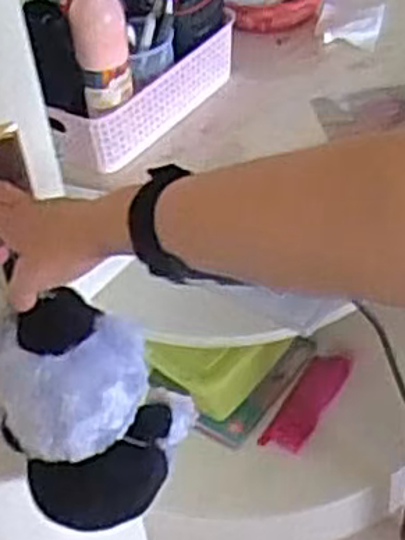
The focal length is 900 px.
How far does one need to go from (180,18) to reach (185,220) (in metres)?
0.52

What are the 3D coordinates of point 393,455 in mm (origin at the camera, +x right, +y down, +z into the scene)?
(305, 296, 1460)

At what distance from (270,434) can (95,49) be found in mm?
859

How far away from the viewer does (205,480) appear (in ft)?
4.64

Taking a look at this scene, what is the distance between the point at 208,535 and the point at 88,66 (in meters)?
0.84

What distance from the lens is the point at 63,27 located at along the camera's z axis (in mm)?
852

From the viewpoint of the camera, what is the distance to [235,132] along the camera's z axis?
105.0 cm

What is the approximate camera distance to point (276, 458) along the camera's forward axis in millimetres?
1444

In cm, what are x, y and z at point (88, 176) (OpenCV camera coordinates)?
(-12.4, -10.2, 96.6)

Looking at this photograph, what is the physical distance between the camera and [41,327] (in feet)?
2.47

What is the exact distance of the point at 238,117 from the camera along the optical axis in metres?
1.04

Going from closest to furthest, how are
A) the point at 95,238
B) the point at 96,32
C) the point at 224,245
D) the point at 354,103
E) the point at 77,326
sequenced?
the point at 224,245, the point at 95,238, the point at 77,326, the point at 96,32, the point at 354,103

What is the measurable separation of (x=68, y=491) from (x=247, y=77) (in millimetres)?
541

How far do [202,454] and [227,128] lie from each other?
1.954 feet

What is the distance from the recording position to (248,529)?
57.06 inches

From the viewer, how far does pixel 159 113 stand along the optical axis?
972 millimetres

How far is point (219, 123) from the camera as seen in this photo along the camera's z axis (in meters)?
1.04

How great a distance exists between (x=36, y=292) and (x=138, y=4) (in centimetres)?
46.5

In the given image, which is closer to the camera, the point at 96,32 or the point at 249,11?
the point at 96,32

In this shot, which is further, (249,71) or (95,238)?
(249,71)

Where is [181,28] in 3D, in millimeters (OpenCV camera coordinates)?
(-23, -263, 963)

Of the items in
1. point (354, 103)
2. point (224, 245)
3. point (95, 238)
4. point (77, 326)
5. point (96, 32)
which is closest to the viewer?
point (224, 245)

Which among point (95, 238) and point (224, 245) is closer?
point (224, 245)
